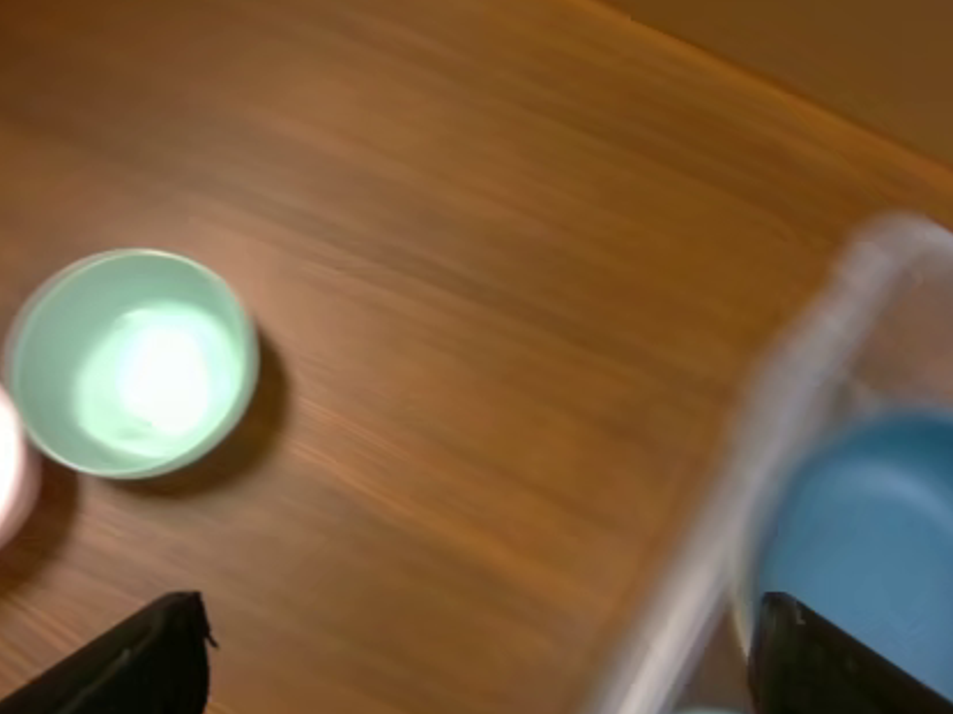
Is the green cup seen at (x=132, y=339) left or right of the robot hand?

left

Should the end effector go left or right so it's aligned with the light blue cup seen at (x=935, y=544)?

right

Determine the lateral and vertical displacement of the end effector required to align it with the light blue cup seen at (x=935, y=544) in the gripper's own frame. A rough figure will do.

10 in right, then 8 in down

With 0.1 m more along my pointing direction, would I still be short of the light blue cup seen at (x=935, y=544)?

yes

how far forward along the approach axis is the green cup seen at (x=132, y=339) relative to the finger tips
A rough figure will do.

12 in

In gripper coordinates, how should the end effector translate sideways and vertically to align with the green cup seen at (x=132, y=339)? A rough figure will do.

8 in left, then 4 in down

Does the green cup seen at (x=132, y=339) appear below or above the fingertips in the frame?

above

